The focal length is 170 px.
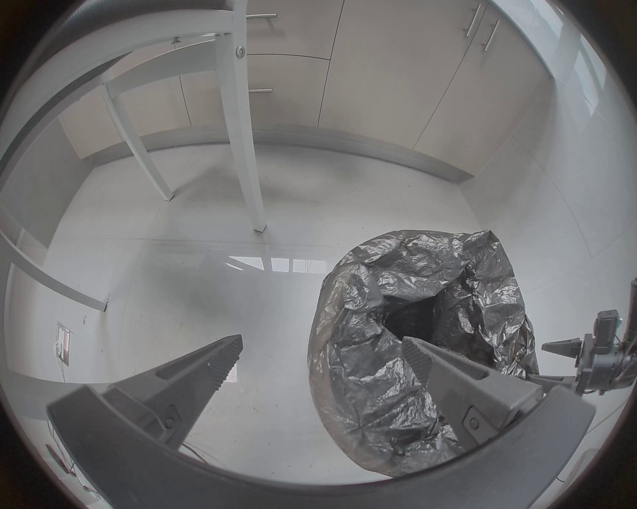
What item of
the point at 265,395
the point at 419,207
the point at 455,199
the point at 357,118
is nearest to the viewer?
the point at 265,395

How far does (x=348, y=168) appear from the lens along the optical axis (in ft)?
1.96

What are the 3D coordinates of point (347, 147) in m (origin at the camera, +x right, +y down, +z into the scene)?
(0.113, -0.434, 0.620)

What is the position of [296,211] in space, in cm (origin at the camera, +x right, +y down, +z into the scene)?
(-6.3, -11.9, 46.2)

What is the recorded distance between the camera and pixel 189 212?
40.5 cm

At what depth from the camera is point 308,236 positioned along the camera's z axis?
17.05 inches

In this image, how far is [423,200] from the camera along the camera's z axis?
600mm

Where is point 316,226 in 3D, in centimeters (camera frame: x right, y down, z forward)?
(-1.0, -7.5, 45.1)

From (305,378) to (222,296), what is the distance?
239 mm

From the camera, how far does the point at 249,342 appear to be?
302mm

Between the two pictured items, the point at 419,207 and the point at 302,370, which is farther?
the point at 419,207

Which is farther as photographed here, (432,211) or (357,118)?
(432,211)

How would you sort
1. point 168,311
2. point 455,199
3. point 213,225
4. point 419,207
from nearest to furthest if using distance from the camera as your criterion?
point 168,311 < point 213,225 < point 419,207 < point 455,199

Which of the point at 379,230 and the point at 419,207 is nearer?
the point at 379,230

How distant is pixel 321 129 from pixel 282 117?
14.6cm

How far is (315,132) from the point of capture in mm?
552

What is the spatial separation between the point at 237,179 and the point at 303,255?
337 millimetres

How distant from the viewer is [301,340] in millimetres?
322

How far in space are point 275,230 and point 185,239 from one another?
0.782 feet

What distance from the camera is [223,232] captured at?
15.64 inches

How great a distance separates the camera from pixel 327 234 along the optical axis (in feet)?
1.46

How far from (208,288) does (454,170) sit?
1091mm

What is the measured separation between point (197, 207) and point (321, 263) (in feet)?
1.26
